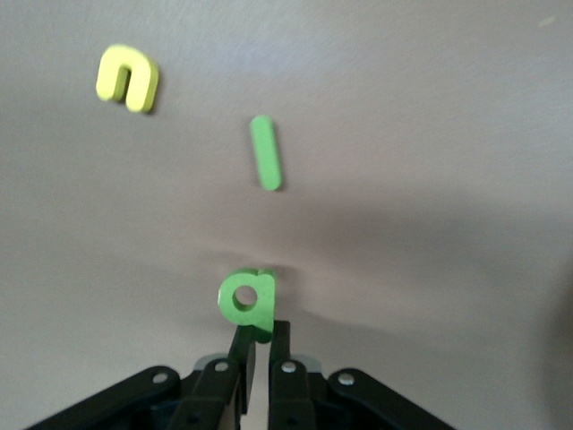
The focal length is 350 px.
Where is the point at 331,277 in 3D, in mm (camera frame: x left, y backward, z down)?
(-21, -171, 30)

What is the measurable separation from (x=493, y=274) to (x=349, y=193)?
0.259 ft

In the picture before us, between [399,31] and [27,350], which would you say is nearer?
[399,31]

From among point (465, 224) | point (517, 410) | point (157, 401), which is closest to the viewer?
point (157, 401)

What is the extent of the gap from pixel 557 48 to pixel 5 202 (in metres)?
0.263

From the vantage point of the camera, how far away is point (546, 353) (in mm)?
170

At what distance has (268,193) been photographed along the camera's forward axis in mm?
164

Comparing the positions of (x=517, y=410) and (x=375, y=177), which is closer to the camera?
(x=375, y=177)

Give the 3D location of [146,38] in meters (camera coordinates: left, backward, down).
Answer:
(0.063, -0.151, -0.078)

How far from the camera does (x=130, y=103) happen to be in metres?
0.151

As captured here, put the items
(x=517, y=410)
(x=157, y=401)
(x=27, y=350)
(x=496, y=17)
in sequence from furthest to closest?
1. (x=27, y=350)
2. (x=517, y=410)
3. (x=496, y=17)
4. (x=157, y=401)

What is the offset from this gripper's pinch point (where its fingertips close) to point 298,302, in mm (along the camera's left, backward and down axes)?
(-16, -13, -16)

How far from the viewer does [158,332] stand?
189 millimetres

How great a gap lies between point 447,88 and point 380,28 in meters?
0.037

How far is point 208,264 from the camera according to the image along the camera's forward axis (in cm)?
17.6

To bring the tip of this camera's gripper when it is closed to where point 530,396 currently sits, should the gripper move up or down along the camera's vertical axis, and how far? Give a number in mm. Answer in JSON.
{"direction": "down", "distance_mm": 33}

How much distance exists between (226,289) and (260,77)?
0.095m

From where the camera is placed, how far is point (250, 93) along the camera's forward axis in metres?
0.153

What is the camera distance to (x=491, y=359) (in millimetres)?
174

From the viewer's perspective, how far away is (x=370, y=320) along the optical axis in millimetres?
175

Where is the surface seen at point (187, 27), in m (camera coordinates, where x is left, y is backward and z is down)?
(0.044, -0.148, -0.081)

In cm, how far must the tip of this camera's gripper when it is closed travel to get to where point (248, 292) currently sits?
2.6

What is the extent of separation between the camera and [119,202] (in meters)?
0.172

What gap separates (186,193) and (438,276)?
12.8 centimetres

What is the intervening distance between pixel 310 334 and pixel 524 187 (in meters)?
0.122

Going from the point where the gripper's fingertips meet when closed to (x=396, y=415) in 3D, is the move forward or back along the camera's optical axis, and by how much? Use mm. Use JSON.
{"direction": "back", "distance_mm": 70}
